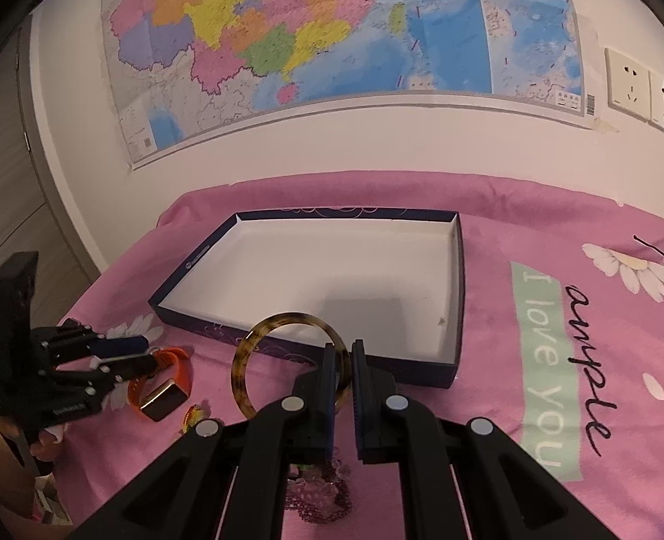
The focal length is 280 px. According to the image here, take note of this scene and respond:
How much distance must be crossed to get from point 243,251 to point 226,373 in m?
0.178

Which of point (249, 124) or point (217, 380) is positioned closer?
point (217, 380)

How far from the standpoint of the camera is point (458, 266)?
21.9 centimetres

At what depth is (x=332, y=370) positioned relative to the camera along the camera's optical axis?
0.094m

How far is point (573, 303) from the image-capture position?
0.170 meters

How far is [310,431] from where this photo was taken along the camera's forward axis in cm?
6.5

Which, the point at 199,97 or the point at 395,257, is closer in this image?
the point at 395,257

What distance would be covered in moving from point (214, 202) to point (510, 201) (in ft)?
1.630

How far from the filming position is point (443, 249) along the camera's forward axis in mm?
270

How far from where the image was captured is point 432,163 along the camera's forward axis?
1.099ft

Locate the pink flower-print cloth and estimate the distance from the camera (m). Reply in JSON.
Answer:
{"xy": [541, 242], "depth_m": 0.237}

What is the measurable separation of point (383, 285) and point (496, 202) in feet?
0.670

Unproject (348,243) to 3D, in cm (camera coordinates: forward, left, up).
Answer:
(30.6, -1.8, 2.9)

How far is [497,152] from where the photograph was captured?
0.939ft

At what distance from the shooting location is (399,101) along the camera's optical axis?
297 mm

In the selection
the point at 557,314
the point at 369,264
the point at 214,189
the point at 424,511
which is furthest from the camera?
the point at 214,189

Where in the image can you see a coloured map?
(340, 41)

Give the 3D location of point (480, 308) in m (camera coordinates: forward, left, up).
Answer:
(0.202, -0.123, -0.031)

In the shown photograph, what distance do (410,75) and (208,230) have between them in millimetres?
383
